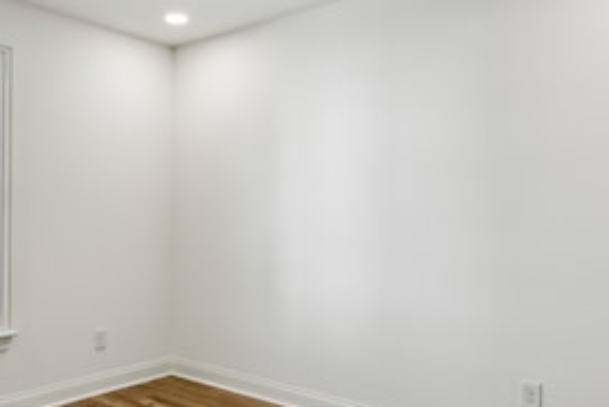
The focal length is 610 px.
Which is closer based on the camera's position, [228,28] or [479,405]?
[479,405]

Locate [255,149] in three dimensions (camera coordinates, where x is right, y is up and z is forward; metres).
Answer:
(-0.37, 0.37, 4.14)

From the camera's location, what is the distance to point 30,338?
3548 mm

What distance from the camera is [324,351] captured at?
3.83 meters

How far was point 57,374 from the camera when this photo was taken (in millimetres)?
3714

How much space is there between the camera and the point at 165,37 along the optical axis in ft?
14.2

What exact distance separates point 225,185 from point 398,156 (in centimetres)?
132

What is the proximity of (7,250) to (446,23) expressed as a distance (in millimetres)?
2805

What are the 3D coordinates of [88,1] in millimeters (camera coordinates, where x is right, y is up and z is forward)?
(-1333, 1243, 3516)

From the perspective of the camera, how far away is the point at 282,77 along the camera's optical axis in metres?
4.01

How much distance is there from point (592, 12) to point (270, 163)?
1.95 metres

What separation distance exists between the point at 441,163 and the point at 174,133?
6.94 feet

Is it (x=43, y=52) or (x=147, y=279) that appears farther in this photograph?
(x=147, y=279)

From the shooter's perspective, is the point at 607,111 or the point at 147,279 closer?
the point at 607,111

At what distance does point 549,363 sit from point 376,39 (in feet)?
6.27

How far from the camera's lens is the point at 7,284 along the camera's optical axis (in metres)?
3.41

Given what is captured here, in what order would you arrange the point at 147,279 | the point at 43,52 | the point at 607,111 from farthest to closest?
the point at 147,279
the point at 43,52
the point at 607,111

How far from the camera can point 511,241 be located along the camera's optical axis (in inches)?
127

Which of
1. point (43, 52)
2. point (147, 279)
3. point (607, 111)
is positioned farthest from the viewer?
point (147, 279)

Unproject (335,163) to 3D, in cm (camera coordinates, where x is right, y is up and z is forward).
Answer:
(16, 25, 378)

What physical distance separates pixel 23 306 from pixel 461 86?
9.26 ft

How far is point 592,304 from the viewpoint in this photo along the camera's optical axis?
9.89ft

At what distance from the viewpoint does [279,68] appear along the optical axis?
13.2 ft
